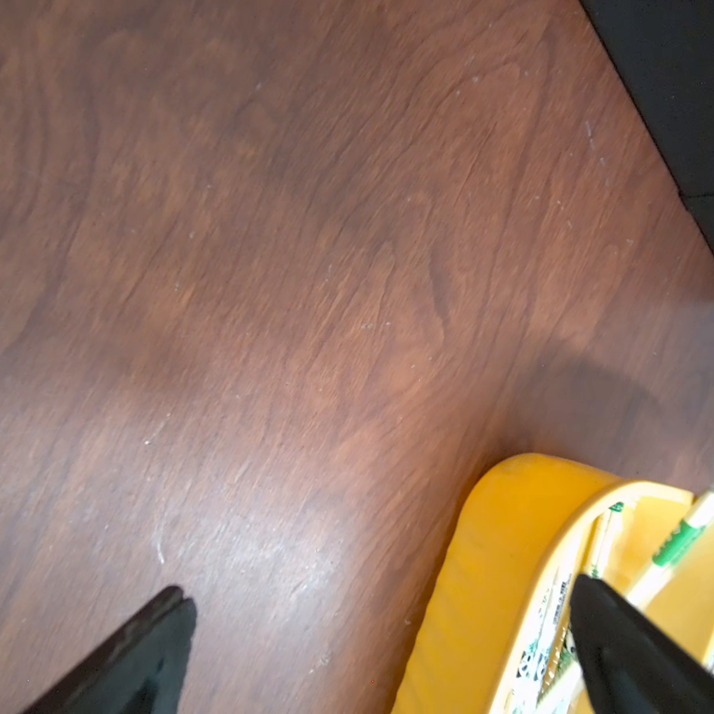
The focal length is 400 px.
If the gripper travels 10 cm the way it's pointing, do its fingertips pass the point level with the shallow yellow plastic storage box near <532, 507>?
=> Yes
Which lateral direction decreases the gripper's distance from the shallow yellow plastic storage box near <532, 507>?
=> Right
